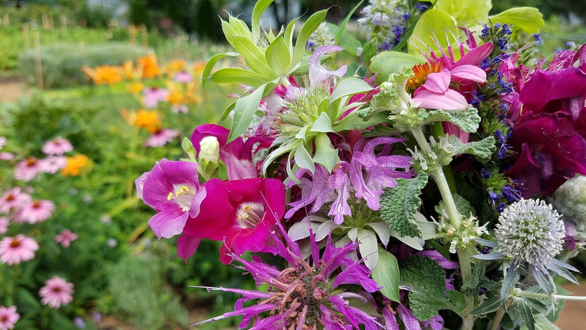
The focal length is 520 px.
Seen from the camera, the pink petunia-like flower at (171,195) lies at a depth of 24.2 centimeters.
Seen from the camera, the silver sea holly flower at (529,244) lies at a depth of 19.0 centimeters.
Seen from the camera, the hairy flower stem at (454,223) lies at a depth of 20.1 centimeters.
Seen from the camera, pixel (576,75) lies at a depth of 20.4 centimeters.
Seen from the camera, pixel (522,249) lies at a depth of 19.2 centimeters.
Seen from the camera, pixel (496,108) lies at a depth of 21.7 centimeters.
